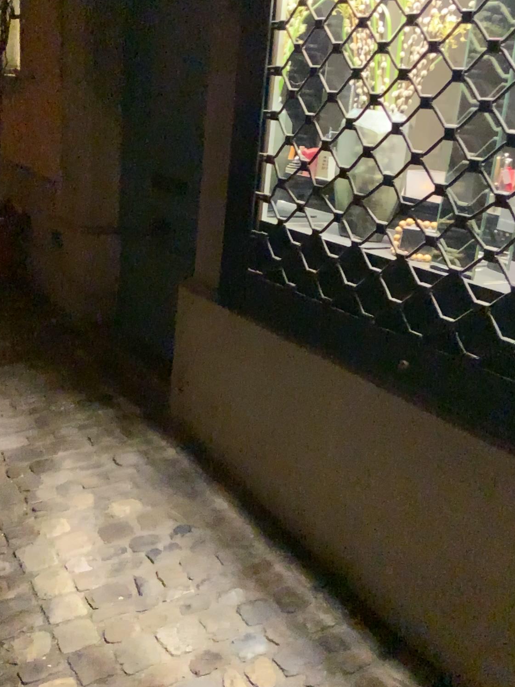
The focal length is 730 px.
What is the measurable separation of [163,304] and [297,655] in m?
1.72

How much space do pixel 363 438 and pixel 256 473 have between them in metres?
0.53

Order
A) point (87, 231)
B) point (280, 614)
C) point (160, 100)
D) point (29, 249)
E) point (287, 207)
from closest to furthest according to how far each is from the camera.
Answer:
1. point (280, 614)
2. point (287, 207)
3. point (160, 100)
4. point (87, 231)
5. point (29, 249)

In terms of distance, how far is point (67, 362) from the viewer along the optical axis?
312 centimetres

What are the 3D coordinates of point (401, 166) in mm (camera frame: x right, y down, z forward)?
(356, -439, 1803)

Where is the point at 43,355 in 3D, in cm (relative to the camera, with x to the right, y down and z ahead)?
(-93, 5, 317)

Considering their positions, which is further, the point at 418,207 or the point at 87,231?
the point at 87,231

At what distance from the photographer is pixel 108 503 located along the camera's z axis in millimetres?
2245

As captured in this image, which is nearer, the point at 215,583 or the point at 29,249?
the point at 215,583

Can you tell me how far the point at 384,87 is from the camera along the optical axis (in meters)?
1.79

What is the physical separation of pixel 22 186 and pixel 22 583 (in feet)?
8.57

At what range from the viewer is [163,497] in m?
2.31

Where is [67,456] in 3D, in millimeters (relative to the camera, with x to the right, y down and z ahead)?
(-639, 377, 2459)

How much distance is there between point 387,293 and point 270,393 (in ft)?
1.92

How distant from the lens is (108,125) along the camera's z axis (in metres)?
3.34

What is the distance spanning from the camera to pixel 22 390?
9.38 feet

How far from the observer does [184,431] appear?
2.69 meters

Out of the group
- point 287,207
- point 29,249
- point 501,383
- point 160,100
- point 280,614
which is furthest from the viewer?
point 29,249

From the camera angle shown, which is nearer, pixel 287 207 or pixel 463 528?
pixel 463 528

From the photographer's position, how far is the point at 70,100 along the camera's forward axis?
3.49 m

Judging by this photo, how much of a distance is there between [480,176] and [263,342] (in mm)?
921

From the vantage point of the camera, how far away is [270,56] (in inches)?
82.7

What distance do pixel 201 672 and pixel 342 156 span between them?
1.32 m
